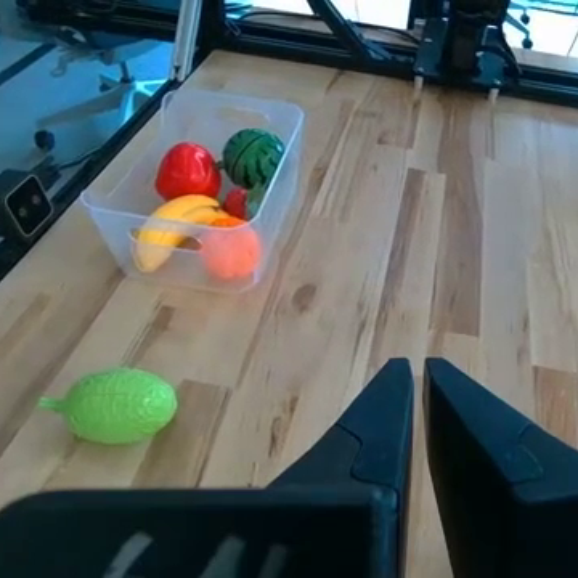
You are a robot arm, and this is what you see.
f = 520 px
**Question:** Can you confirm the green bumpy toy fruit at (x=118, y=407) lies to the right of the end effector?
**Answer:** nope

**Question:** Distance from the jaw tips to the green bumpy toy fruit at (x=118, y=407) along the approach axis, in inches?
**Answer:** 7.1 inches

